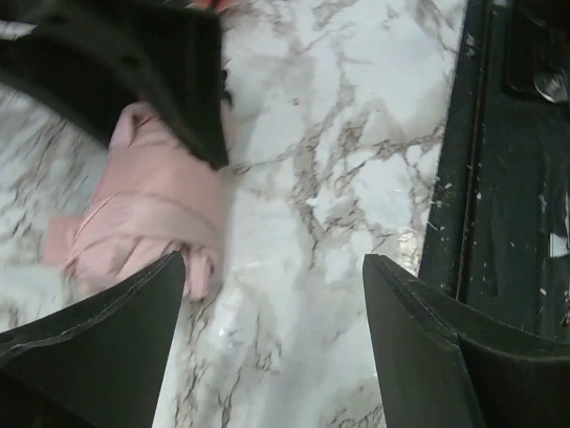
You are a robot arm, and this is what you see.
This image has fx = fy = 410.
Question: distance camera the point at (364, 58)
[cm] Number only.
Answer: 32.0

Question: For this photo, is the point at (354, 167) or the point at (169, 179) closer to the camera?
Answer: point at (169, 179)

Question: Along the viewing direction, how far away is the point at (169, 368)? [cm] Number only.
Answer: 21.0

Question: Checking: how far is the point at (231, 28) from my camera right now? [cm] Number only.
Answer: 33.2

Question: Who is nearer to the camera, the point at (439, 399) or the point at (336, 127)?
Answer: point at (439, 399)

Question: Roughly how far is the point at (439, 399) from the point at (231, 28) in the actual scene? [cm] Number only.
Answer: 32.4

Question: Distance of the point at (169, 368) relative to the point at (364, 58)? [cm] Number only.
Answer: 26.0

